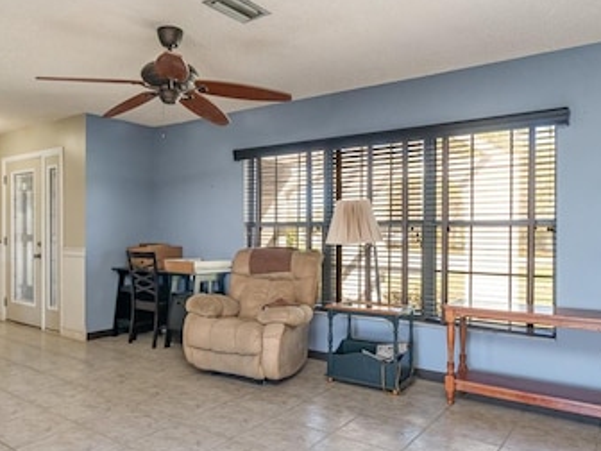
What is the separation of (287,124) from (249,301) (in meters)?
1.85

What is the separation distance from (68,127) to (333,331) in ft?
12.6

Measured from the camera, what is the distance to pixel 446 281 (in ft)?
13.2

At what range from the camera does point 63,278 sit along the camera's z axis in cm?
554

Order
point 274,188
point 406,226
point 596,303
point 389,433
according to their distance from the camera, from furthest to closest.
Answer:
point 274,188 > point 406,226 > point 596,303 > point 389,433

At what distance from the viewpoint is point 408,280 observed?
13.8 feet

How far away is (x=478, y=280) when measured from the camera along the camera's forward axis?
3.90 meters

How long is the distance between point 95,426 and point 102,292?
278cm

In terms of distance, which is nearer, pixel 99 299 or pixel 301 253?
pixel 301 253

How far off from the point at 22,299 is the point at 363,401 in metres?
4.93

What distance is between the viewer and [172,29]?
301 centimetres

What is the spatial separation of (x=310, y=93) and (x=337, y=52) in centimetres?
108

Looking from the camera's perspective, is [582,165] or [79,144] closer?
[582,165]

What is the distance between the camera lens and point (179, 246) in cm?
570

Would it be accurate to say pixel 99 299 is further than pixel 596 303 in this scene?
Yes

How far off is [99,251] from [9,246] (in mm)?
1836

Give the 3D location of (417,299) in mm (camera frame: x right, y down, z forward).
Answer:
(974, 634, 4151)

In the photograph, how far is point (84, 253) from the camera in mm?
5319

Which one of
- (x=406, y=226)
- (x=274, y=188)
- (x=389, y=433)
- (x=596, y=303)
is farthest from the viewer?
(x=274, y=188)

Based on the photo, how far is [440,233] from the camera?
4057 millimetres

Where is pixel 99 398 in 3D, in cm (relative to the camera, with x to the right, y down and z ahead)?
(-147, 126, 339)

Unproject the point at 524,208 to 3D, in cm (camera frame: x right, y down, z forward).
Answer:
(165, -12, 374)

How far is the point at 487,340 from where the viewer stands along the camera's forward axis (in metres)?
3.76
